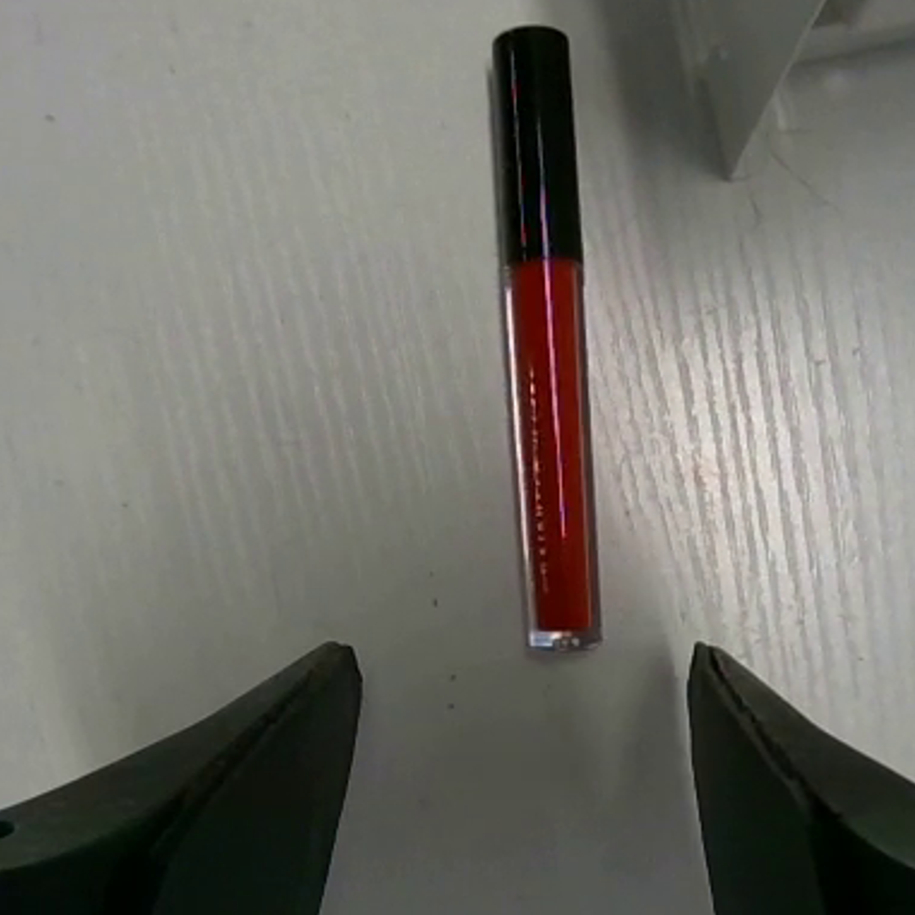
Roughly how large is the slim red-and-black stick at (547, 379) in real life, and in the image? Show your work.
Actual size ≈ 10.6 cm
Edges: (529, 27), (561, 650)
Size in the image = √((561 − 529)² + (650 − 27)²) = 624 px
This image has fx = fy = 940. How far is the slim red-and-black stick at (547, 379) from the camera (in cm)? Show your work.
Distance from the camera = focal length × actual size / size in the image = 940 × 10.6 / 624 = 16.0 cm
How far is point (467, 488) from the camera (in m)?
0.169
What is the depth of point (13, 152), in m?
0.166
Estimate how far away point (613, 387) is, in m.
0.168
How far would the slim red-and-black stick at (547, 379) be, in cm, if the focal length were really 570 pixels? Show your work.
Distance from the camera = focal length × actual size / size in the image = 570 × 10.6 / 624 = 9.7 cm
